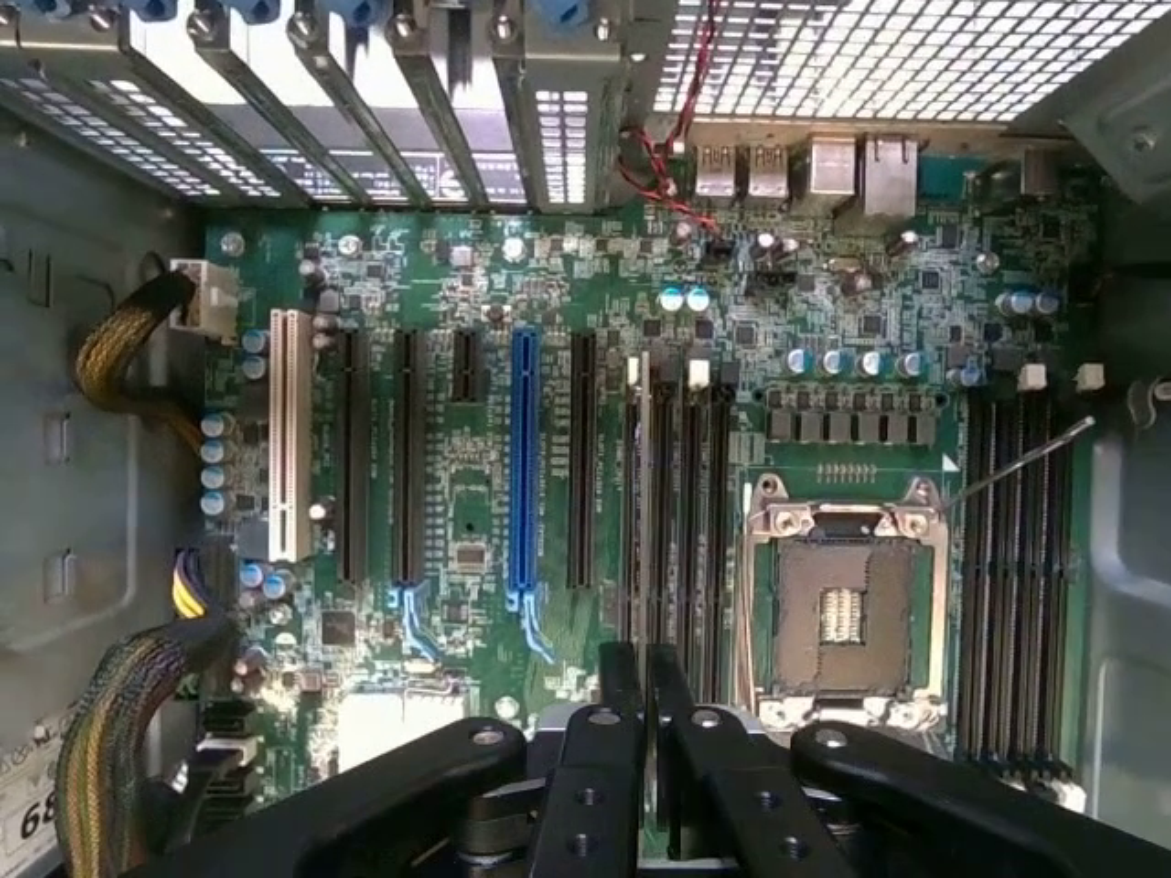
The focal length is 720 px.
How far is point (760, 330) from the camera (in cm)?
25.8
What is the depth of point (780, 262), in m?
0.256
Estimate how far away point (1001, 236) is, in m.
0.259
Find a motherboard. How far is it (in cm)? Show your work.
Pixel: (509, 443)
Edges: (201, 497), (1076, 456)
Apparent span = √((1076 − 201)² + (497 − 456)²) = 876 px
Physical span ≈ 31.1 cm
Depth = focal length × physical span / apparent span = 720 × 31.1 / 876 = 25.6 cm
